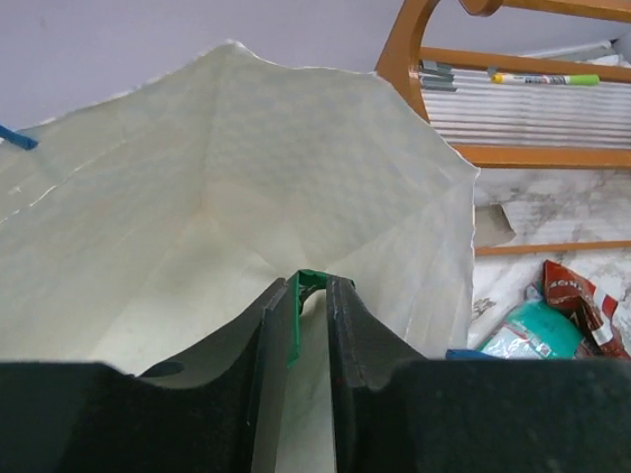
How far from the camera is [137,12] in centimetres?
42.3

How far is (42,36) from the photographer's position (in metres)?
0.409

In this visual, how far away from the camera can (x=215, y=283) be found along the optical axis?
0.420 meters

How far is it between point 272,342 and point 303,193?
230mm

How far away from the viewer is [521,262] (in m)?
0.554

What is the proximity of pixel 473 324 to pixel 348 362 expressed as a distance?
0.468 m

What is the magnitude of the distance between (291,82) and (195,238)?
237 millimetres

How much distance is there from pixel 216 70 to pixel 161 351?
0.887ft

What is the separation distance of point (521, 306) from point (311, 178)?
339 mm

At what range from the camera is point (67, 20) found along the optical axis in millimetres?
405

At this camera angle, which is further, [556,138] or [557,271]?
[557,271]

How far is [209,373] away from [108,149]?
0.174m

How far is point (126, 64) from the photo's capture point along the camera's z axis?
1.545 ft

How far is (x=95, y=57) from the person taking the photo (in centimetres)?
45.1

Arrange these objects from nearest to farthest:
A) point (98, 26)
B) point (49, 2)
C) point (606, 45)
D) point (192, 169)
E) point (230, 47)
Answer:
1. point (230, 47)
2. point (192, 169)
3. point (49, 2)
4. point (98, 26)
5. point (606, 45)

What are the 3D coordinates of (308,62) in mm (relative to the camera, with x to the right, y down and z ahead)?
(-9, -229, 574)

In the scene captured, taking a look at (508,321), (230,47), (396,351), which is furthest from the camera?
(508,321)

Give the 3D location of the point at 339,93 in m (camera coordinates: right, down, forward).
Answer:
(0.012, -0.073, 0.225)

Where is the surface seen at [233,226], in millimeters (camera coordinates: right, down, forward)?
(-76, -9, 411)

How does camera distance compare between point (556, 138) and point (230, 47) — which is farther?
point (556, 138)

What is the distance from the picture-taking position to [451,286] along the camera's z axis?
214 mm

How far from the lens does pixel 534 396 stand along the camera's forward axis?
0.031 m

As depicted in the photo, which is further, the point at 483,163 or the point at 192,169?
the point at 483,163
